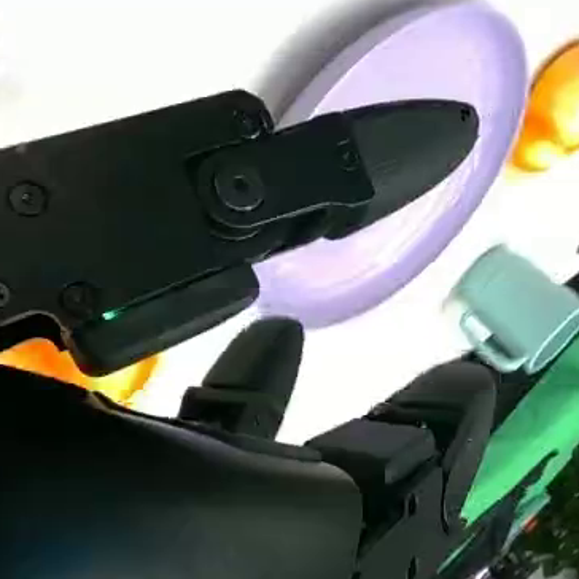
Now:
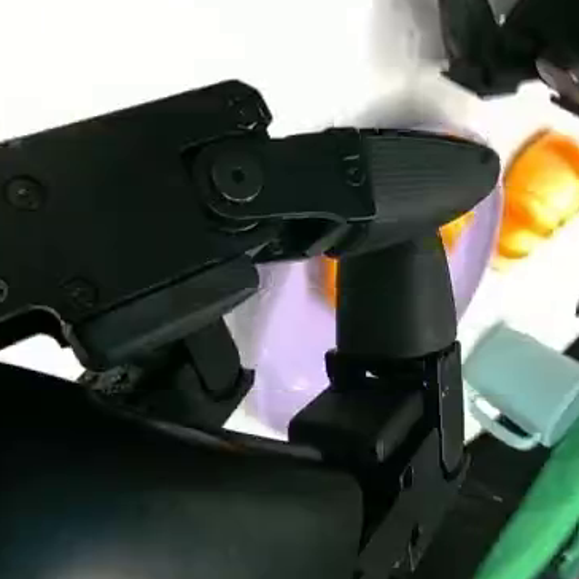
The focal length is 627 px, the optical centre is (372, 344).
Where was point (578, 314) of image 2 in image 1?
out of view
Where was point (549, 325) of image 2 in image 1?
[550, 255]
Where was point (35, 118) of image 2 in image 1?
out of view
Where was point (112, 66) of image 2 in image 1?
out of view
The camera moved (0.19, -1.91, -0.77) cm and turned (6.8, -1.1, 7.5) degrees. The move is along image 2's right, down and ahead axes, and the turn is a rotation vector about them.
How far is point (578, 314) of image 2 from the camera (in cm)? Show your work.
Match in image 1: out of view, so can't triangulate
Depth by eye ≈ 77.3 cm
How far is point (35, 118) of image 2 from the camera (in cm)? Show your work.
Match in image 1: out of view, so can't triangulate
Depth by eye ≈ 17.8 cm
